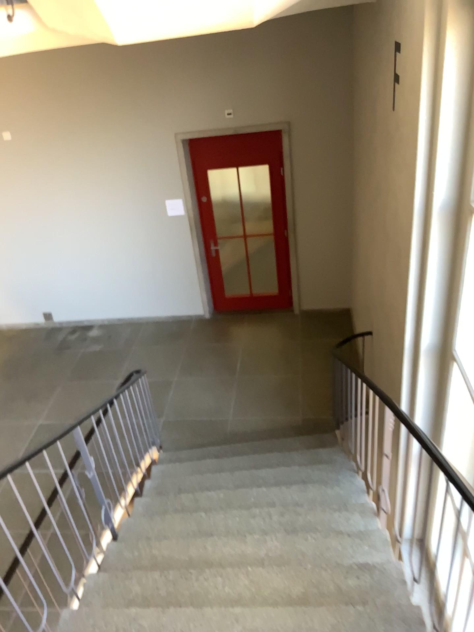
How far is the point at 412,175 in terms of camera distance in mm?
2822

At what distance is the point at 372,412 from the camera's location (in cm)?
375

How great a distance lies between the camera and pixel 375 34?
155 inches

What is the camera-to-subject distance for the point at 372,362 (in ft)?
13.7

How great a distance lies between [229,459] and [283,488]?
78 cm

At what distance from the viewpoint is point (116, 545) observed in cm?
304

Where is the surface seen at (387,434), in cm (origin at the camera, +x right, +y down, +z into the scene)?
(108, 89, 378)

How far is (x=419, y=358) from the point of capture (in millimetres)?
3268

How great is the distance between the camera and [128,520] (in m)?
3.35

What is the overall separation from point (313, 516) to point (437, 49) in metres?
2.59

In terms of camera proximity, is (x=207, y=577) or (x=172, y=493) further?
(x=172, y=493)

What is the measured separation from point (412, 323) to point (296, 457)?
1586 millimetres

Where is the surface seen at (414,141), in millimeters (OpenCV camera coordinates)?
(912, -858, 2703)

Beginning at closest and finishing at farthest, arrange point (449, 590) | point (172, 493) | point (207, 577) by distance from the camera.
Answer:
1. point (207, 577)
2. point (449, 590)
3. point (172, 493)

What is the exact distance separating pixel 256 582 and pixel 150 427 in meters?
2.02

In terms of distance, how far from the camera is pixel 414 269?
3.06 m

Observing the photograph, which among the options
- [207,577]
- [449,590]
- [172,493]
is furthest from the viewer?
[172,493]

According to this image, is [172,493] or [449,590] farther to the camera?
[172,493]

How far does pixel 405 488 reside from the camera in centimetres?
382

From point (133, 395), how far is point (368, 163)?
2.83 metres

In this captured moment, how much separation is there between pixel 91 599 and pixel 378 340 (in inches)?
98.9

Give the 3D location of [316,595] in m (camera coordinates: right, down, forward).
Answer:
(0.37, 1.32, 2.44)
